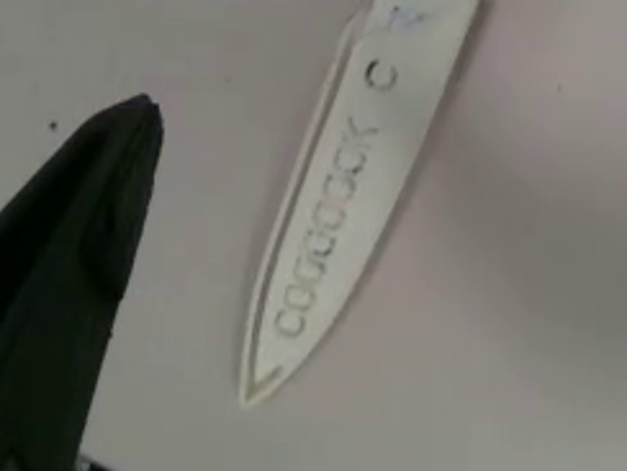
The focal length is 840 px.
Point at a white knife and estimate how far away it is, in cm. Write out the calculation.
Pixel: (358, 184)
Edge pixels: (361, 14), (460, 56)
Apparent span = sqrt((460 - 361)**2 + (56 - 14)**2) = 108 px
Actual span ~ 2.5 cm
Depth = focal length * actual span / apparent span = 840 * 2.5 / 108 = 19.4 cm
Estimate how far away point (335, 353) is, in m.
0.211
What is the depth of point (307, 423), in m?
0.215
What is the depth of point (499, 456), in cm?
21.0
